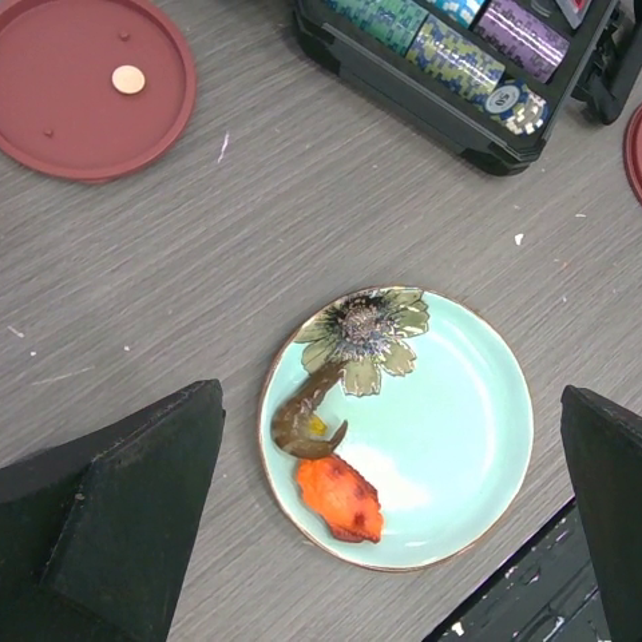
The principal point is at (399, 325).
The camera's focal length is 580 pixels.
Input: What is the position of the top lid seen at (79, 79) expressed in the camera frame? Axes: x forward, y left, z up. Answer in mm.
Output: (397, 222, 170)
